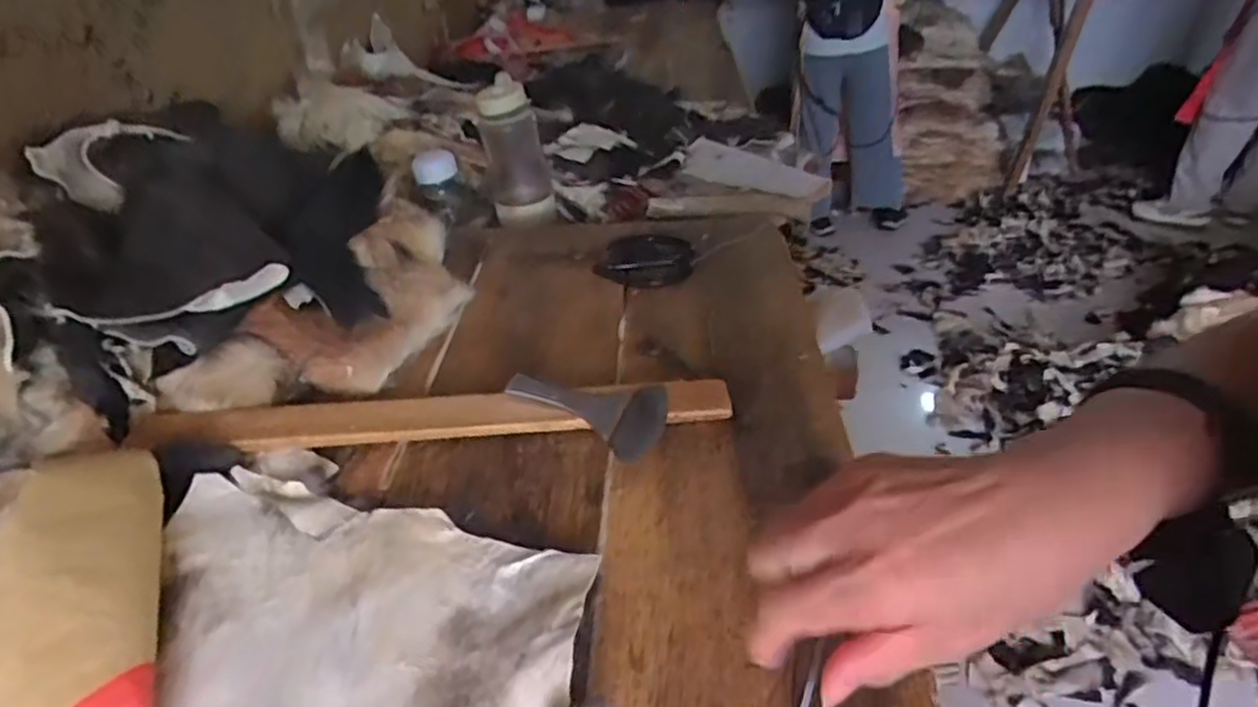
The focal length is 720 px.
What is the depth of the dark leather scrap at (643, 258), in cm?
84.5
